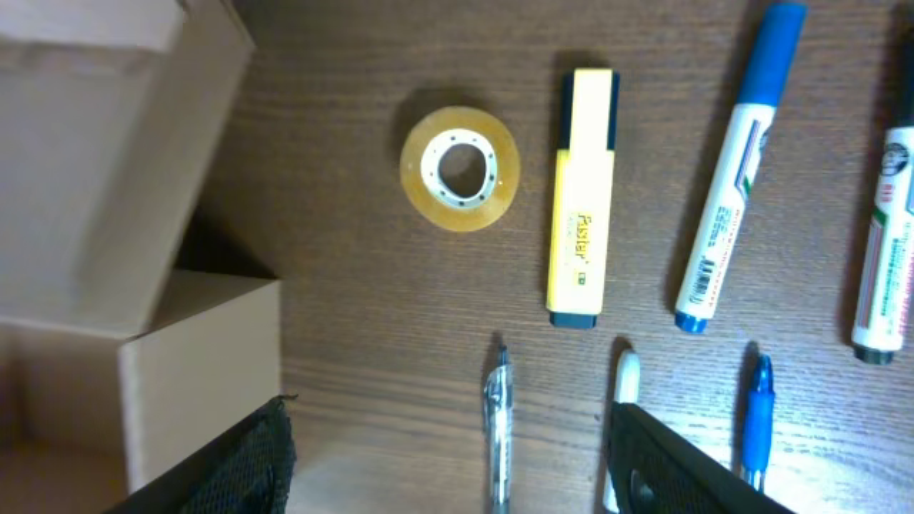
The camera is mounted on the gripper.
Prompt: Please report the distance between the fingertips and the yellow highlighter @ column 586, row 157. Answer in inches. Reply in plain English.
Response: I estimate 5.8 inches.

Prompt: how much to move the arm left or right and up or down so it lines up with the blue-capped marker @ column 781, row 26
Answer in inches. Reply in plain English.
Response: Go 5.1 inches right and 3.1 inches up.

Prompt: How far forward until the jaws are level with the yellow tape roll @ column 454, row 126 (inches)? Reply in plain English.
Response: 5.6 inches.

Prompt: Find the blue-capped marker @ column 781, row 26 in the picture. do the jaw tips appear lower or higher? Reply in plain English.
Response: The jaw tips are lower in the picture.

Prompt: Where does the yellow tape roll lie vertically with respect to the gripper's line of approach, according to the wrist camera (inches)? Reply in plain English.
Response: Moving 1.5 inches up aligns it.

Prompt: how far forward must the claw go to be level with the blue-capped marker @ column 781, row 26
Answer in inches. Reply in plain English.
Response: 5.3 inches ahead.

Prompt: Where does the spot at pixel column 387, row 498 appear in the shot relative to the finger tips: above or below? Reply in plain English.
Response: In the shot, the spot at pixel column 387, row 498 is below the finger tips.

